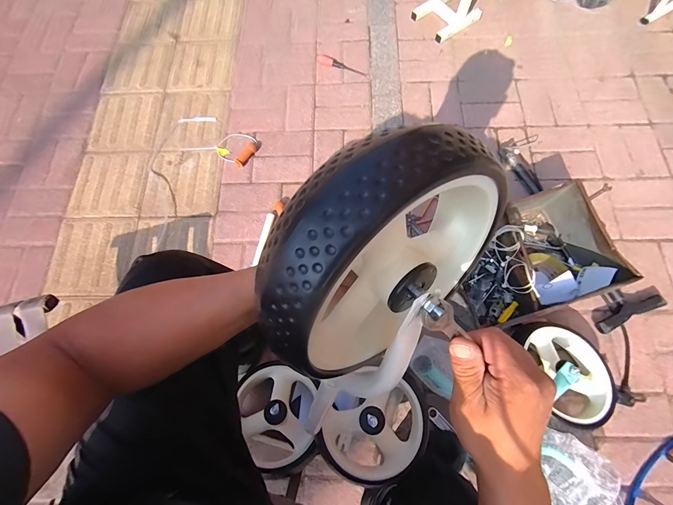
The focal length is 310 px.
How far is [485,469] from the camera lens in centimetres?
25.7

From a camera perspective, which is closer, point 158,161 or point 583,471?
point 583,471

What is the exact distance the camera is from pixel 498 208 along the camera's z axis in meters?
0.274

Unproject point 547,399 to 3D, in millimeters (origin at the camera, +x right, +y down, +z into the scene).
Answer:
(172, 120, 250)

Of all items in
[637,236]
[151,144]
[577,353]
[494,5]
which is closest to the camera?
[577,353]

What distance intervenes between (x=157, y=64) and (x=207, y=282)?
3.766 ft

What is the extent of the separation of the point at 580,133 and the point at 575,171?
14.1 cm

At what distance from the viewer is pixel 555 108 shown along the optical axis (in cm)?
100.1

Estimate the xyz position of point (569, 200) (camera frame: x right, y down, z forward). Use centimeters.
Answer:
(60.3, -13.6, 79.3)

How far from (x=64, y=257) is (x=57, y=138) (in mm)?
442

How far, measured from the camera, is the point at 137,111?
41.12 inches

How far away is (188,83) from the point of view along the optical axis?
3.490 feet

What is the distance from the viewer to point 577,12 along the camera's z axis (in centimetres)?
109.9

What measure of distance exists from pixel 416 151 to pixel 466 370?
18.8cm

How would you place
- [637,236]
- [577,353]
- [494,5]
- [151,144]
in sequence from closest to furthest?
[577,353], [637,236], [151,144], [494,5]

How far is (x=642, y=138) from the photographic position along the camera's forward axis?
95.9 cm

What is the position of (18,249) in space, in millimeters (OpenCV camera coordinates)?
(-979, -11, 944)

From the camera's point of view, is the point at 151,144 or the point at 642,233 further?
the point at 151,144

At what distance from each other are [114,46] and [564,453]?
5.826 feet

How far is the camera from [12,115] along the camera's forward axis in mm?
1053

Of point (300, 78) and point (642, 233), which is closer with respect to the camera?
point (642, 233)

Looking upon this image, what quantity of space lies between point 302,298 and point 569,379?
0.766 metres

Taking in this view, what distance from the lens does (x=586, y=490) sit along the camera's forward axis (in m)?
0.642
